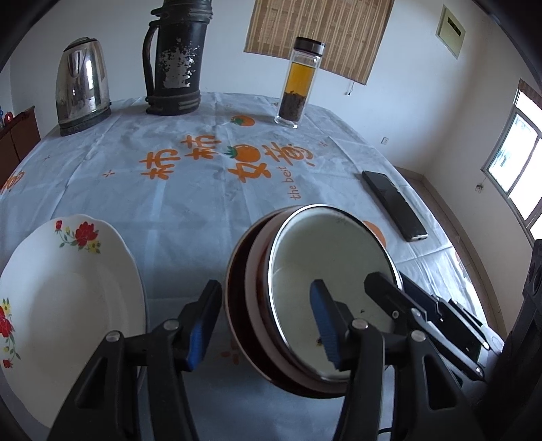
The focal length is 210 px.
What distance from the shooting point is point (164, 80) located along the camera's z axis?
31.0 cm

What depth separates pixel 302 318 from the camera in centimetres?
12.9

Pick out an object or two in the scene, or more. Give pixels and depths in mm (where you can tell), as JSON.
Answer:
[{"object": "brown bowl", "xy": [243, 305], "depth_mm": 93}, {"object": "printed tablecloth", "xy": [169, 204], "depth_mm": 213}, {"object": "steel kettle", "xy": [82, 84]}, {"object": "glass tea bottle", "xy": [298, 81]}, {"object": "black thermos", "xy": [176, 60]}, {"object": "white enamel bowl", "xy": [325, 272], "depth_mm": 145}]

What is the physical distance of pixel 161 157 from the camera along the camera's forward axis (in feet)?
0.861

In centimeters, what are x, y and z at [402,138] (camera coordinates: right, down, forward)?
(172.2, -116.9, 197.0)

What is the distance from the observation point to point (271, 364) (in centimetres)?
8.1

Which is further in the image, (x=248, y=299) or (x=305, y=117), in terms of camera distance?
(x=305, y=117)

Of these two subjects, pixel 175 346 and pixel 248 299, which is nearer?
pixel 175 346

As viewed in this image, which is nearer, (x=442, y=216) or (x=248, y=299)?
(x=248, y=299)

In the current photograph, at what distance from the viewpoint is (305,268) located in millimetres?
143

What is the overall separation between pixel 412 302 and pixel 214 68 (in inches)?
71.47

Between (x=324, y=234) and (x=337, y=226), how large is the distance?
0.46 inches

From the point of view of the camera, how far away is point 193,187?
0.775ft

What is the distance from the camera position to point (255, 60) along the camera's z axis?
1.227 meters

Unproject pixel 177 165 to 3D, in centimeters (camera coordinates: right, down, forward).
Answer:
(-12.0, -9.2, 25.8)

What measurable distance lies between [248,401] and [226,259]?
4.86 inches

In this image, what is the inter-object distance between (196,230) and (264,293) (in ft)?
0.433

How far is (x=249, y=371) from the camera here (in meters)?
0.128
